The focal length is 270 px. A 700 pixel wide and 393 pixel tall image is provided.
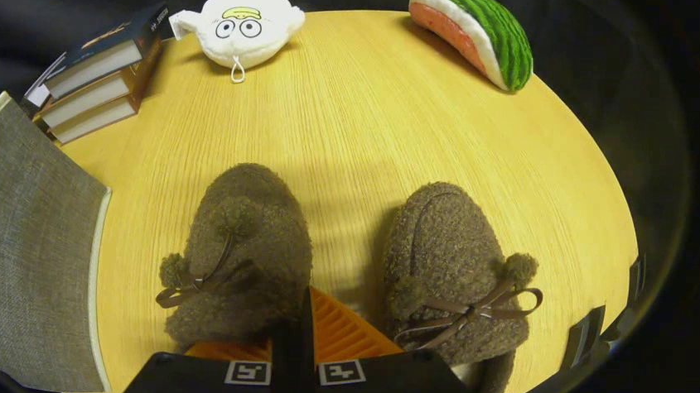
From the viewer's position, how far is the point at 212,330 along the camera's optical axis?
88 mm

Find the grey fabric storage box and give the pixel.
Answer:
(20, 261)

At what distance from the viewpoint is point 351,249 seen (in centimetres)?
20.8

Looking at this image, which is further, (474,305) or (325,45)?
(325,45)

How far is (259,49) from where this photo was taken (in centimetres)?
29.5

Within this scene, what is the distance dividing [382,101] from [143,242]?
1.005ft

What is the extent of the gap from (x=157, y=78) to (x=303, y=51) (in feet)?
0.821

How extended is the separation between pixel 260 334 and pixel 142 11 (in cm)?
60.8

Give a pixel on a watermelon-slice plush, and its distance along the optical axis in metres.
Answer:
(475, 33), 0.279 metres

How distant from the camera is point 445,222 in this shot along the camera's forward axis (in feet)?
0.496

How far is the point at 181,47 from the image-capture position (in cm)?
38.0

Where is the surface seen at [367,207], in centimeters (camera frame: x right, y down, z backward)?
(1.5, 1.0, -22.8)

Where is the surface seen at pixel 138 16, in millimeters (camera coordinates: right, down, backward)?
(-345, -362, -256)

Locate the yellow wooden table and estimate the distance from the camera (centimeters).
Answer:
(371, 112), 28.9 centimeters

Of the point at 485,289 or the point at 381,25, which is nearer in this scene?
the point at 485,289

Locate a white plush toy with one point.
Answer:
[246, 26]

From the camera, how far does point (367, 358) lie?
0.075m

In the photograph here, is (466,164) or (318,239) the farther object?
(466,164)

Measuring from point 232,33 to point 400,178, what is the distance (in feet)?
0.959

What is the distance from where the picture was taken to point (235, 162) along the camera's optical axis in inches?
9.66

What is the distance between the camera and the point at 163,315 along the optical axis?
6.31 inches
